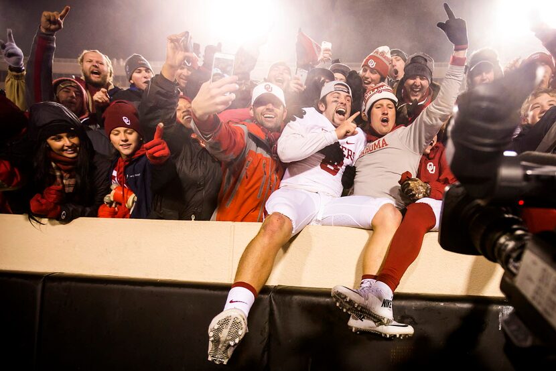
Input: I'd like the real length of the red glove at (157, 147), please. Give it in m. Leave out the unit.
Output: 0.230
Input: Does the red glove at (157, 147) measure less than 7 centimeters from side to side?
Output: no
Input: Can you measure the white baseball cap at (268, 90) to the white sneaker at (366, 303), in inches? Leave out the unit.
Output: 51.2
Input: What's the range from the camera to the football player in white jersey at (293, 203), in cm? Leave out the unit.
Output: 266.9
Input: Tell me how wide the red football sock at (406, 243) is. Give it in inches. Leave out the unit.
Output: 5.4
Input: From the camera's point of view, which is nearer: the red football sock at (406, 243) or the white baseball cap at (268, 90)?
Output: red football sock
